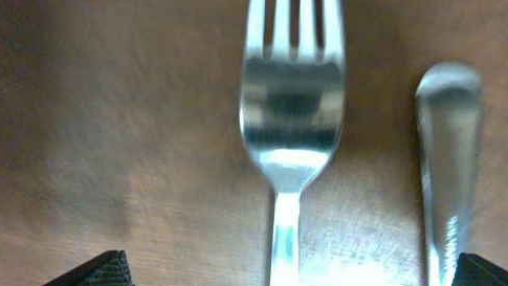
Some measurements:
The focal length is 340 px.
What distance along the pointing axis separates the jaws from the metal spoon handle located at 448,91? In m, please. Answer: around 0.030 m
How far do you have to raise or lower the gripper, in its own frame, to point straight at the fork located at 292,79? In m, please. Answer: 0.047 m up
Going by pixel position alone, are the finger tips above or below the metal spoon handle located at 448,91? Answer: below
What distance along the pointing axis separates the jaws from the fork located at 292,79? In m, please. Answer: around 0.026 m
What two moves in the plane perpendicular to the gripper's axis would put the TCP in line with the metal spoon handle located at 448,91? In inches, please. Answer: 1.9 in right, 1.7 in up
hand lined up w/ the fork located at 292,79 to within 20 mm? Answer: no
